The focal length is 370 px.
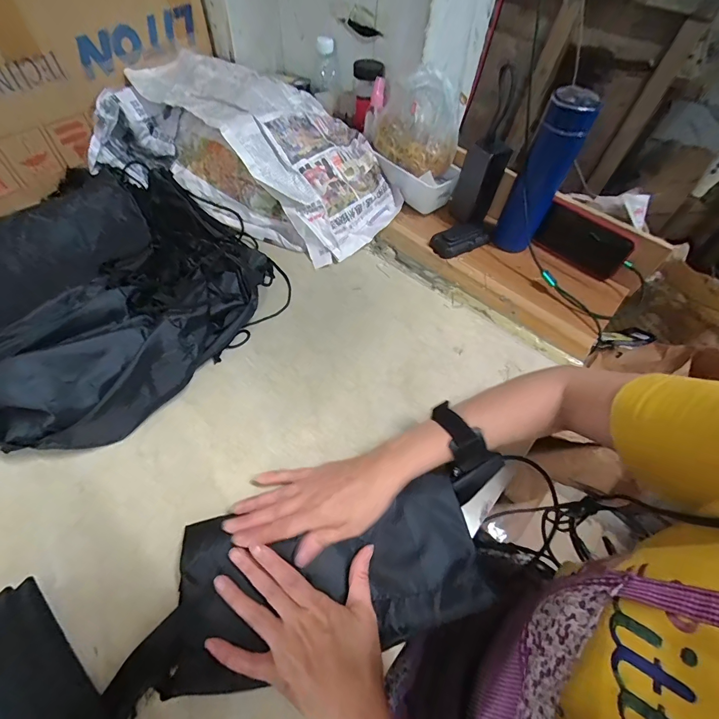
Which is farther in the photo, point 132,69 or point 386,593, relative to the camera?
point 132,69

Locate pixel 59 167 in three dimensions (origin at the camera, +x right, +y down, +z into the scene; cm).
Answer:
(-51.2, -32.8, 63.5)

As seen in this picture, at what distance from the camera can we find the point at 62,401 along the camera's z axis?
1.183 feet

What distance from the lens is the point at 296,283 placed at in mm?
572

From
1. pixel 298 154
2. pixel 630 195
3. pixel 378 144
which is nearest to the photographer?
pixel 298 154

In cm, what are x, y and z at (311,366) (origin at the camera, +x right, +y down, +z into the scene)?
(-6.4, 1.0, 49.4)

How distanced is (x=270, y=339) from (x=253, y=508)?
22.8cm

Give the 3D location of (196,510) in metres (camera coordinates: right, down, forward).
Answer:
(-0.169, 0.157, 0.385)

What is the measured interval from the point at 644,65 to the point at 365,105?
3.338 ft

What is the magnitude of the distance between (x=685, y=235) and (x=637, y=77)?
2.016 feet

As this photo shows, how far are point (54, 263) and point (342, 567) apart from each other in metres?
0.588

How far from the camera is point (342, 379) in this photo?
486 millimetres

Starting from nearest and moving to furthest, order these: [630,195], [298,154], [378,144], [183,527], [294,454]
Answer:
[183,527], [294,454], [298,154], [378,144], [630,195]

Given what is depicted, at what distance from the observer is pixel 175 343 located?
0.419 metres

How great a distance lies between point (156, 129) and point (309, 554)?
718 millimetres

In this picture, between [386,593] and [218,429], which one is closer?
[386,593]

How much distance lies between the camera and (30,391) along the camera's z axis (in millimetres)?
344

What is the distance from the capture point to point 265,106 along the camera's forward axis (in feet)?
1.886

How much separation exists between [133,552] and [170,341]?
21.5cm

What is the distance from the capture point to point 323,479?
15.03 inches

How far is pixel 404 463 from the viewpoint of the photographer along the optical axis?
37.1 cm

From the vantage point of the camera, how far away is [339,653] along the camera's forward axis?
0.301 m

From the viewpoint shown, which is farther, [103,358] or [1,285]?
[1,285]
